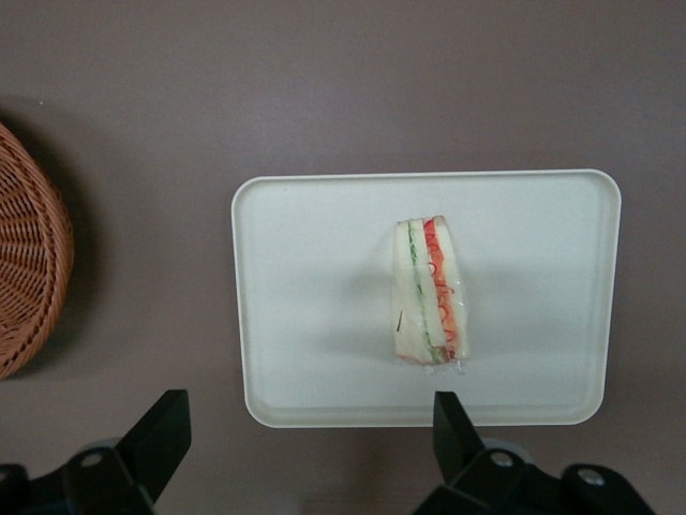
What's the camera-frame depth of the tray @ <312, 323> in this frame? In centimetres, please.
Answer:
43.8cm
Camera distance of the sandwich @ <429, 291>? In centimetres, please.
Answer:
36.2cm
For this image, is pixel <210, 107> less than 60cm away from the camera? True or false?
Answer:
true
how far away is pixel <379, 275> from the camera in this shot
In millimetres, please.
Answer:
427mm
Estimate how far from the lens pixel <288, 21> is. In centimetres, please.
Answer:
38.9cm
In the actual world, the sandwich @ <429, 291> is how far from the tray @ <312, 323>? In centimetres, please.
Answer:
13.7cm
